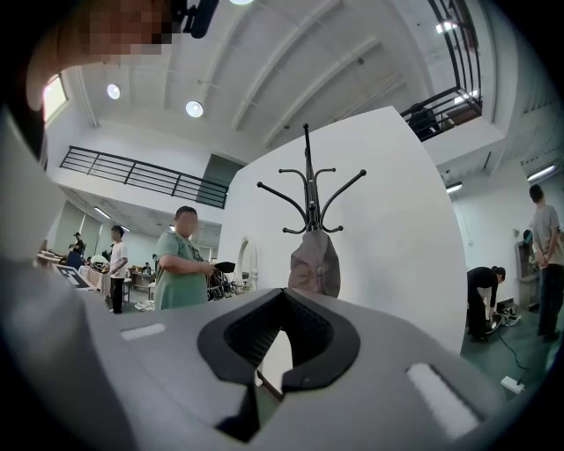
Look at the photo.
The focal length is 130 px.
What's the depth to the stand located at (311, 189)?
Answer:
490 millimeters
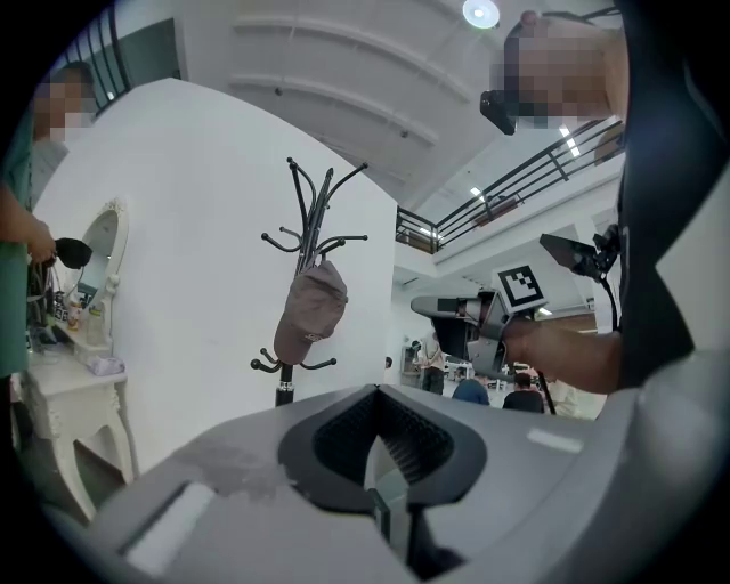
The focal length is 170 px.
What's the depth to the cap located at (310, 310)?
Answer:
384 millimeters
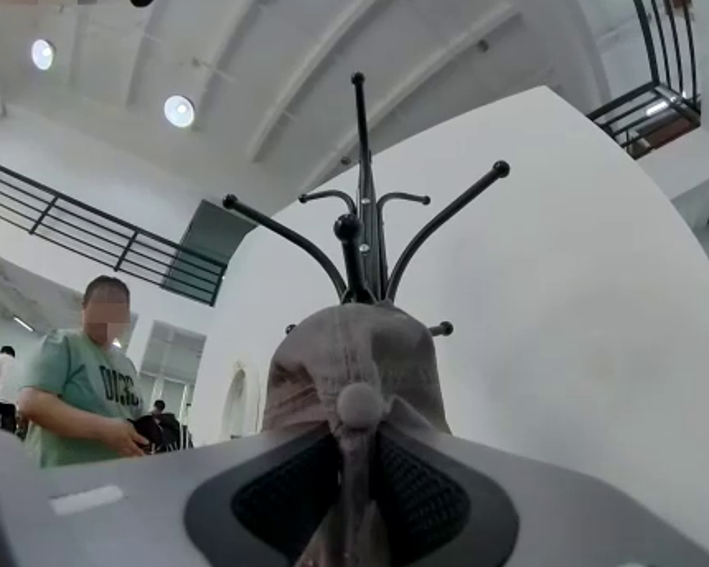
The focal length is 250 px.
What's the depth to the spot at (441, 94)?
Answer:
3840 millimeters
